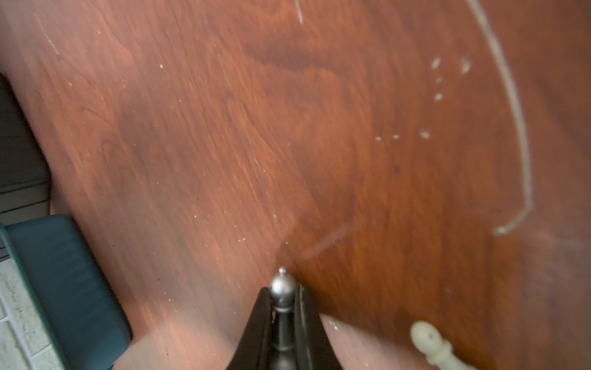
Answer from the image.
The white pawn is located 2.1 inches from the end effector's fingertips.
